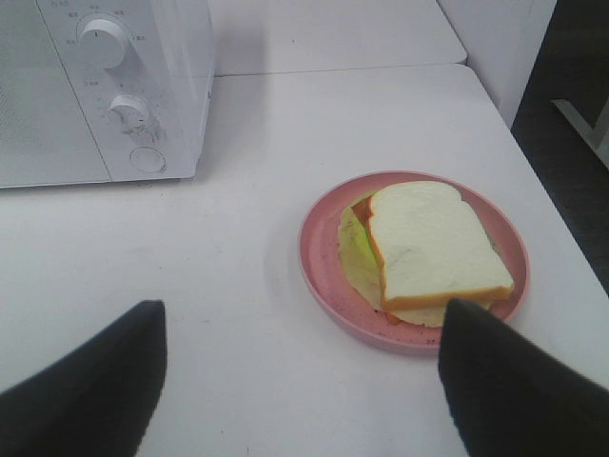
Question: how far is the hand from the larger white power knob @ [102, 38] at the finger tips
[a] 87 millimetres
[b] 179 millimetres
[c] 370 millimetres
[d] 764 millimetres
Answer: c

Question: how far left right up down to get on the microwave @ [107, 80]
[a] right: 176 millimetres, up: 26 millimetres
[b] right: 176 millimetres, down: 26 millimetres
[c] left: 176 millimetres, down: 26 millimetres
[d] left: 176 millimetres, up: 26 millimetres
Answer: d

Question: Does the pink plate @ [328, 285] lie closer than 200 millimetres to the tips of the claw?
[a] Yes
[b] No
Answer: b

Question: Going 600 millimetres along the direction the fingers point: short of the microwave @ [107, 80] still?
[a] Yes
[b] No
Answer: b

